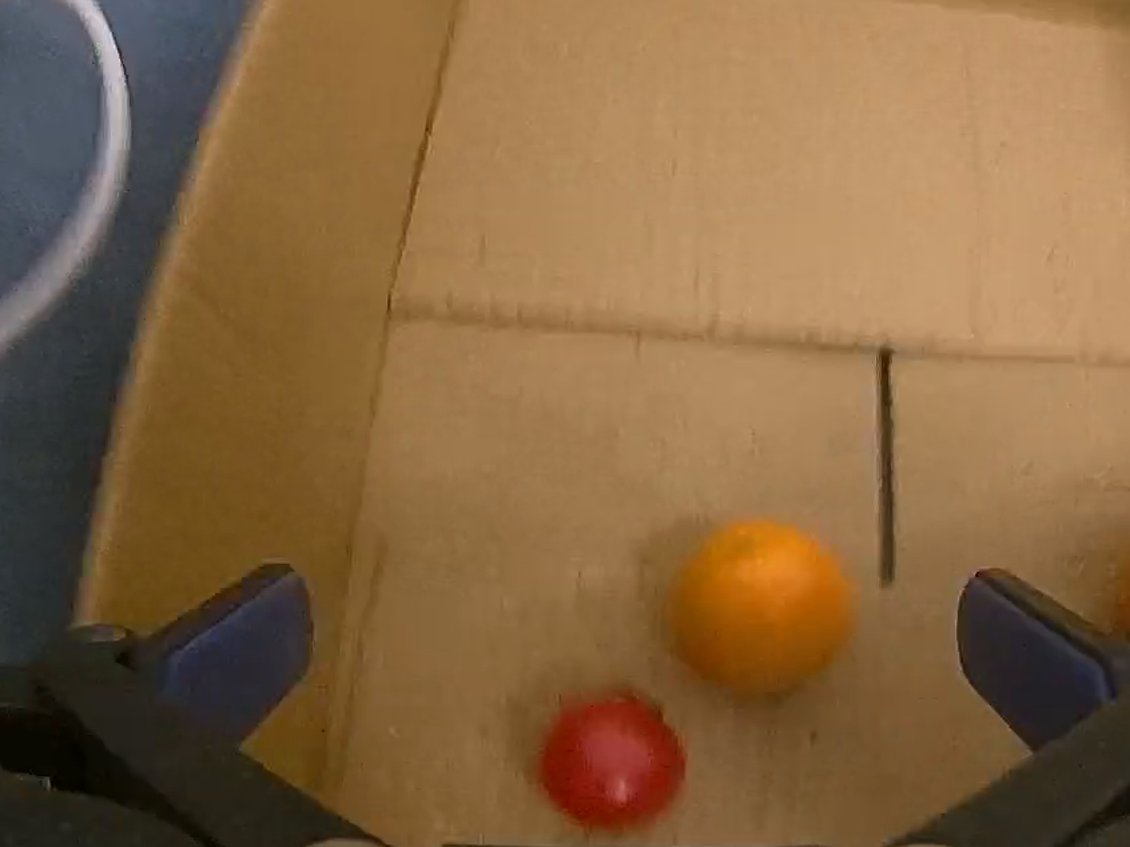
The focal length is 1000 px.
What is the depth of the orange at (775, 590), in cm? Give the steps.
Physical size ~ 3.9 cm
Opposite edges: (706, 677), (816, 541)
Size in the image = sqrt((816 - 706)**2 + (677 - 541)**2) = 175 px
Distance from the camera = focal length * physical size / size in the image = 1000 * 3.9 / 175 = 22.3 cm
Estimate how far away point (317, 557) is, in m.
0.215
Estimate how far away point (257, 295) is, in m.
0.186
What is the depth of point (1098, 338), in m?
0.256
